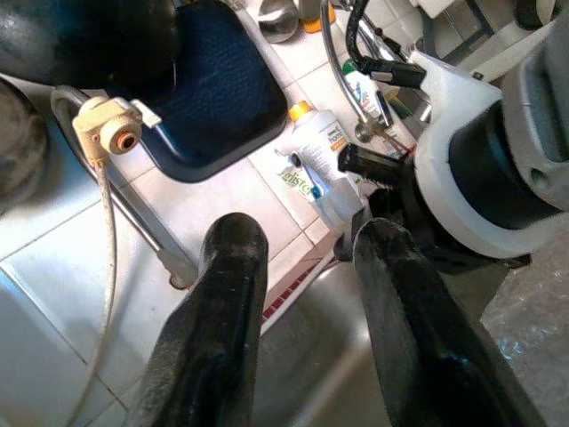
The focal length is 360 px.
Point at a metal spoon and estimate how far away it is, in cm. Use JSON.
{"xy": [277, 18], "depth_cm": 66.6}
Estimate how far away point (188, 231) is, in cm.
56.1
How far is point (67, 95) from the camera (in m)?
0.379
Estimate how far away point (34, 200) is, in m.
0.486
